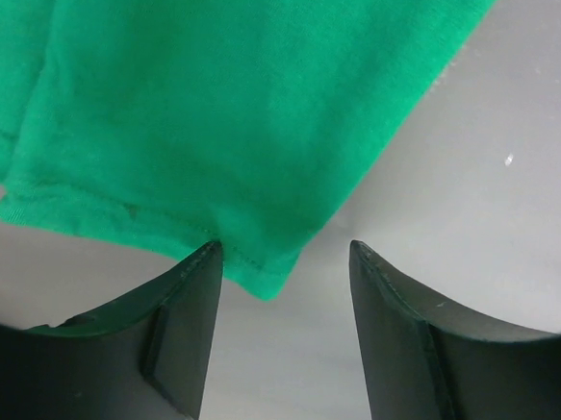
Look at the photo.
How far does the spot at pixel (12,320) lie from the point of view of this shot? around 20 cm
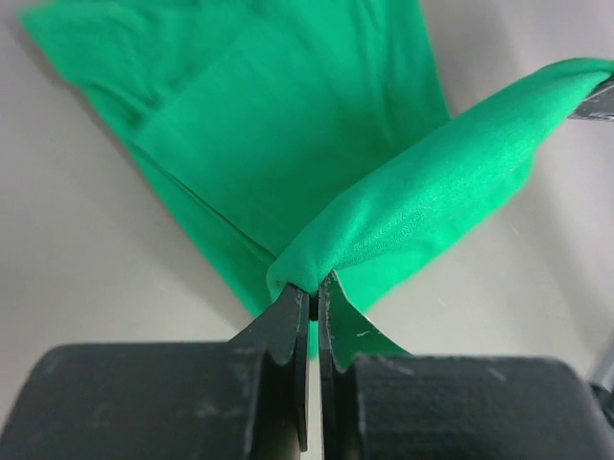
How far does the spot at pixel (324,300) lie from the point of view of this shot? around 11 cm
